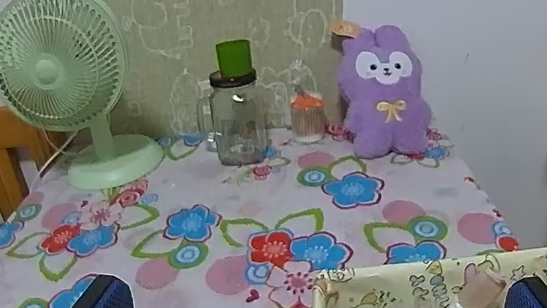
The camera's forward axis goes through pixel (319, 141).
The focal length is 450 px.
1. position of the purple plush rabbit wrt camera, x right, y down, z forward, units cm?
(9.6, -11.8, 68.5)
